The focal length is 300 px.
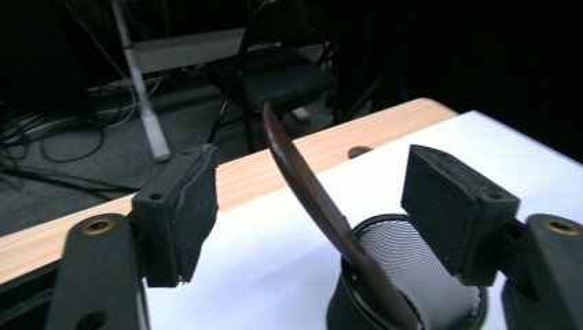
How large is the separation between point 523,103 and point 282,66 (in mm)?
859

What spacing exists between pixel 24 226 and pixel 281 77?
3.520ft

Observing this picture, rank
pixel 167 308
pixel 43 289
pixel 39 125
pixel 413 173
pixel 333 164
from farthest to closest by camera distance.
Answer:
1. pixel 39 125
2. pixel 333 164
3. pixel 167 308
4. pixel 413 173
5. pixel 43 289

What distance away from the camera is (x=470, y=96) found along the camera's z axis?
116.6 cm

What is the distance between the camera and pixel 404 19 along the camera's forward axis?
3.940 ft

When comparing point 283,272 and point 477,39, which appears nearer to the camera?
point 283,272

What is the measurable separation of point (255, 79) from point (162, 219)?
1054mm

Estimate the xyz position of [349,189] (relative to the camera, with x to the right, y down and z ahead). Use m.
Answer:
(0.074, 0.030, 0.376)

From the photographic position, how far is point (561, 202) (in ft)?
1.24

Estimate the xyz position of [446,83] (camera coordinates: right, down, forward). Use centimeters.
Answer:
(64.6, -34.2, 123.7)

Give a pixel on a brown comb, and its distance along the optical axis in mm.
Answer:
[296,171], 150 mm

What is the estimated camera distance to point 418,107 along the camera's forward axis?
0.58m

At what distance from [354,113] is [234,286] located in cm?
125.3

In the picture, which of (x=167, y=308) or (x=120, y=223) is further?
(x=167, y=308)

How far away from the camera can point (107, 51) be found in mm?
1501

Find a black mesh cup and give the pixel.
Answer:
[413,274]

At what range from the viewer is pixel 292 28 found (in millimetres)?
864

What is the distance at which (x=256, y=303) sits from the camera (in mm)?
265

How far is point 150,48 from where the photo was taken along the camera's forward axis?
1.39m
